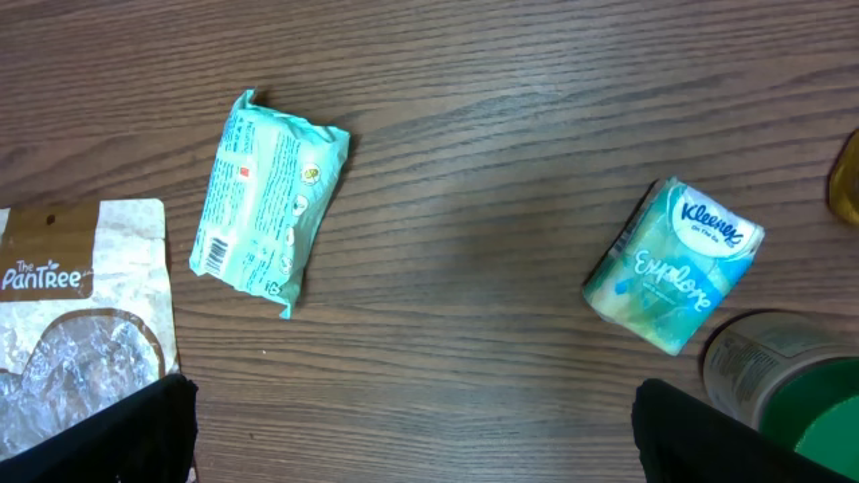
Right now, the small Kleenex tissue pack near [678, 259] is 17 cm from the gripper tips.
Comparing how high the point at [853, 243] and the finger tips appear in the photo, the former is higher.
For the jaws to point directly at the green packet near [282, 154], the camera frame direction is up.
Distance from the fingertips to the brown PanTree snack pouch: 31 cm.
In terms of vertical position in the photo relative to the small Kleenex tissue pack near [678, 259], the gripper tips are further down.
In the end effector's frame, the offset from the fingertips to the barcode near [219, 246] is 13 cm to the left, 4 cm down and 17 cm forward.
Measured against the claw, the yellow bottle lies right.
